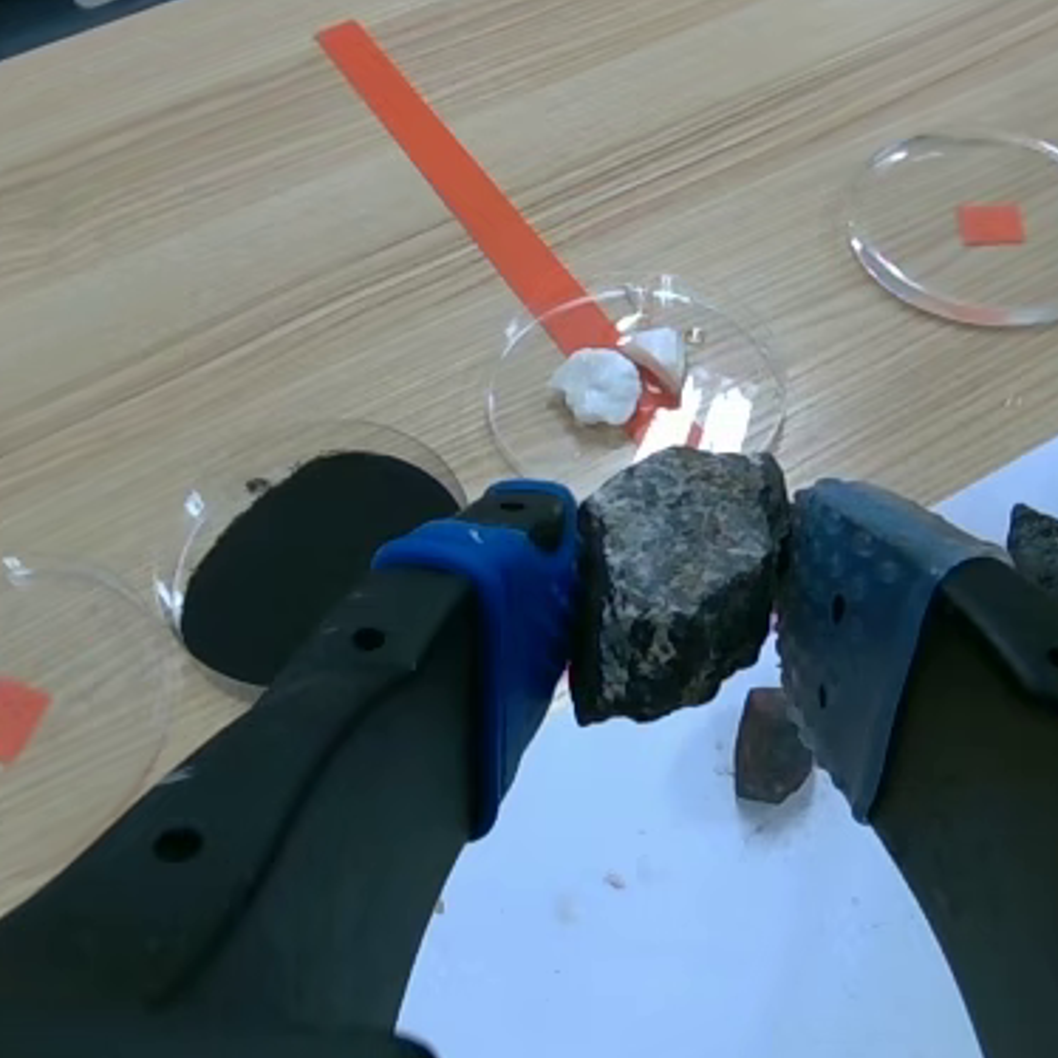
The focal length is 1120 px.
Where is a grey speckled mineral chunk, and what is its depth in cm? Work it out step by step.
Position in the image: (688, 530)
Edges: (672, 711), (688, 451)
Size in the image = √((688 - 672)² + (711 - 451)²) = 260 px
Physical size ≈ 3.4 cm
Depth = focal length · physical size / size in the image = 1120 · 3.4 / 260 = 14.6 cm
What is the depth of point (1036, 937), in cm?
9.6
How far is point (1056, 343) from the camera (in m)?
0.339
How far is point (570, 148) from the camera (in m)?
0.402
